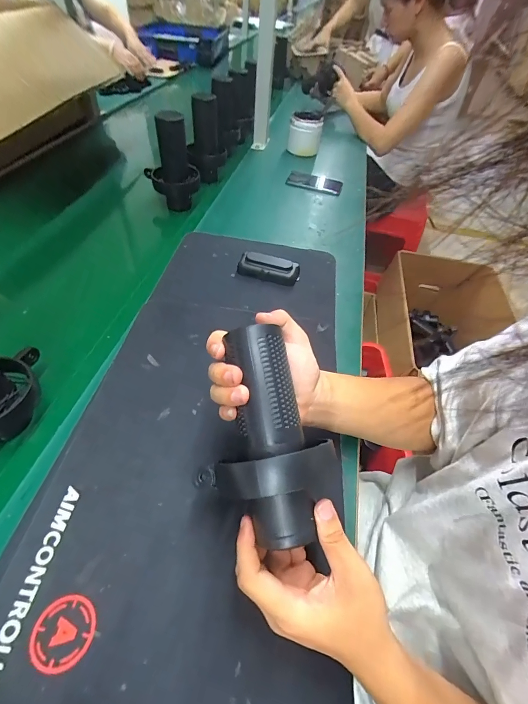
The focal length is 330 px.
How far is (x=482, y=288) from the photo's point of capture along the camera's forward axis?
4.834ft

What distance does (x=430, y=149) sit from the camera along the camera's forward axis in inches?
46.52

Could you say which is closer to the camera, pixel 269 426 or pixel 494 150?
pixel 269 426

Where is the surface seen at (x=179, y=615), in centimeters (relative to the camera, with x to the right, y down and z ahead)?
(-7.2, 22.4, 28.0)

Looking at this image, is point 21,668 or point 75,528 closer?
point 21,668

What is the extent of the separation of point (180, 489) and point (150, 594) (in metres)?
0.09

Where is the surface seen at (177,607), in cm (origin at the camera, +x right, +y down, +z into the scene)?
(-7.4, 21.9, 28.4)

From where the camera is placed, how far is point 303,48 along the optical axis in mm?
1407

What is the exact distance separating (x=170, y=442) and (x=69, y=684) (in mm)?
198

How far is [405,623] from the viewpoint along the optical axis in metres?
0.34

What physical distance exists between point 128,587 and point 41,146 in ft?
4.11

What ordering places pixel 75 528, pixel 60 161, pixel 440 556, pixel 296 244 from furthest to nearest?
pixel 60 161 > pixel 296 244 > pixel 440 556 > pixel 75 528

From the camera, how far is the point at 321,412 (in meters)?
0.32

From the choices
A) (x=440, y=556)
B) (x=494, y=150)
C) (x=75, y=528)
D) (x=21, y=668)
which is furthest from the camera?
(x=494, y=150)

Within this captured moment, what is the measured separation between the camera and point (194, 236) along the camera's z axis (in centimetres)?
64.0

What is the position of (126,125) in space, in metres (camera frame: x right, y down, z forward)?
(-0.598, -0.986, 1.435)

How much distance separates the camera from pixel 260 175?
3.500 ft

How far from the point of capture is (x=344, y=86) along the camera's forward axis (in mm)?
1147

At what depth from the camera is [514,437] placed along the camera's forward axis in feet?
0.88

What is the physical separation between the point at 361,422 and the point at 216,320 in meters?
0.27

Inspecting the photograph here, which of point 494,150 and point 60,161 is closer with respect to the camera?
point 60,161

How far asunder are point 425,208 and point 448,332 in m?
0.62

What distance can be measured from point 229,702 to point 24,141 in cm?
131.0
